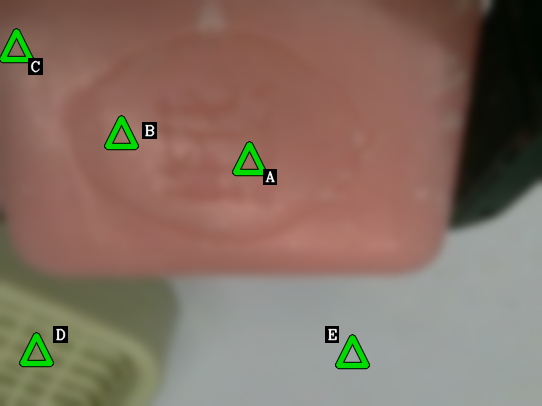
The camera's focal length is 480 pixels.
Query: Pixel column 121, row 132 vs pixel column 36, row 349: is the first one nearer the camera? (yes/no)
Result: Yes.
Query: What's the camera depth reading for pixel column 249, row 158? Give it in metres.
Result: Around 0.071 metres.
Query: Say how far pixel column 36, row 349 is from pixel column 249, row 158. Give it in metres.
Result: Around 0.130 metres.
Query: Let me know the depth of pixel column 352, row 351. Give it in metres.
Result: Around 0.194 metres.
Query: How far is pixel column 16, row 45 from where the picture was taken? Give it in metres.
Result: Around 0.065 metres.
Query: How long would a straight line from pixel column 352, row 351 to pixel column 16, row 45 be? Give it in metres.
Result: Around 0.167 metres.
